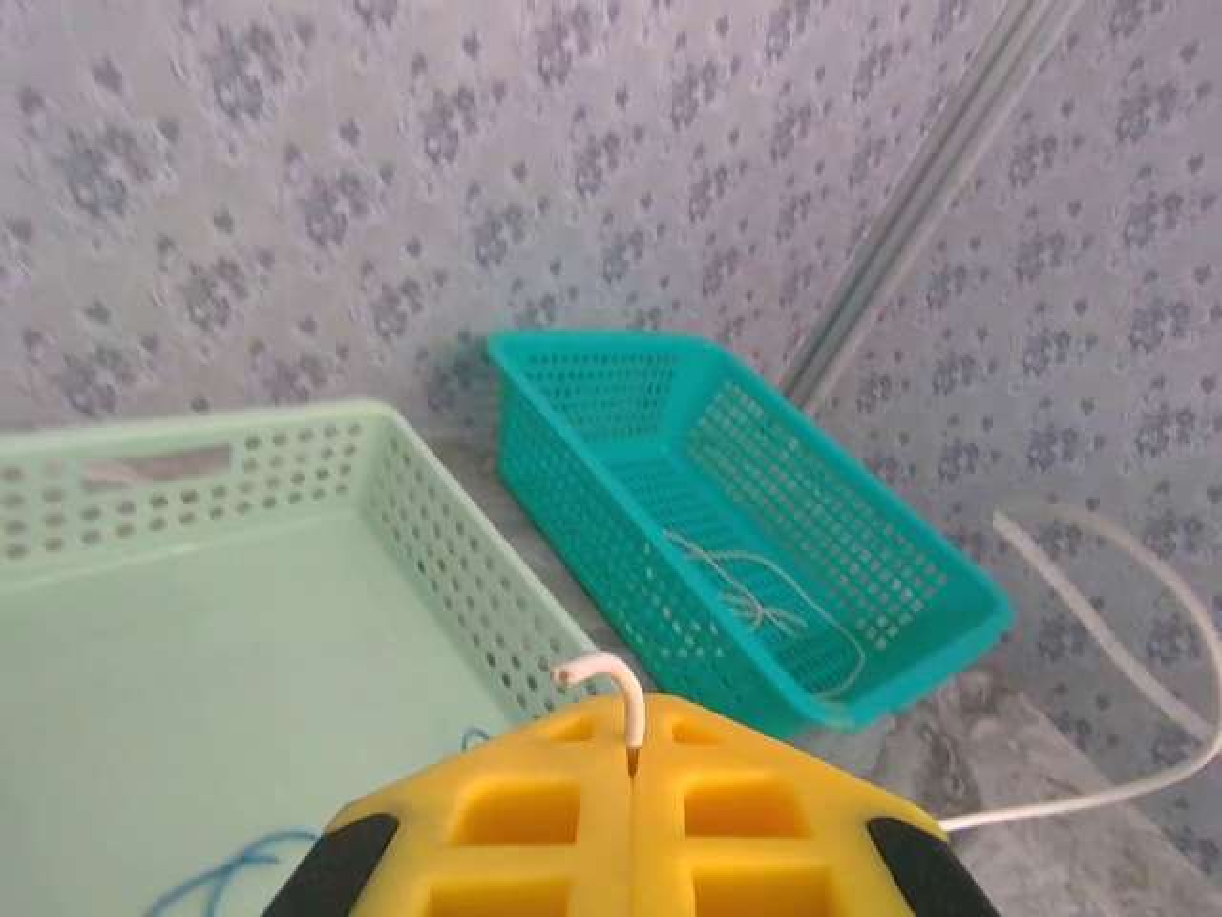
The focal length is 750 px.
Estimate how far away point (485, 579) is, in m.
0.40
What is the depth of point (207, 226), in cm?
41.8
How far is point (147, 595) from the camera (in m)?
0.38
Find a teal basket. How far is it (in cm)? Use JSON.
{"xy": [783, 593], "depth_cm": 60.1}
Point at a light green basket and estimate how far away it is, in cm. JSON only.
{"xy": [264, 612], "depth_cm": 39.8}
